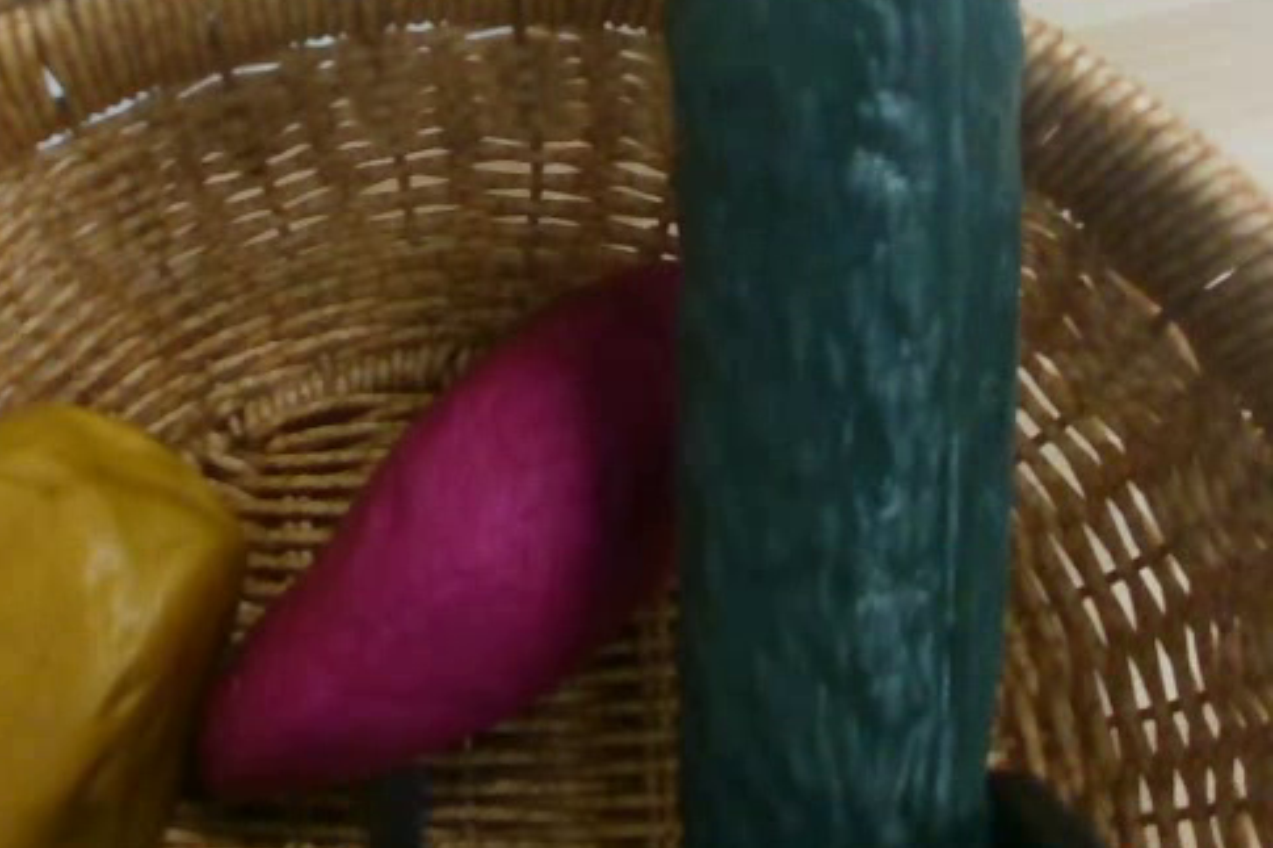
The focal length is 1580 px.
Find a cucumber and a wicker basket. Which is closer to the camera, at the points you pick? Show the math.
Cucumber: at (851, 471), depth: about 16.7 cm
Wicker basket: at (384, 156), depth: about 25.1 cm
Comparison: 16.7 < 25.1
Closer: cucumber
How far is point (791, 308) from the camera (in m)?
0.168
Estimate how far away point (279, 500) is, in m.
0.275
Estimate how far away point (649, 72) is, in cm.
23.4
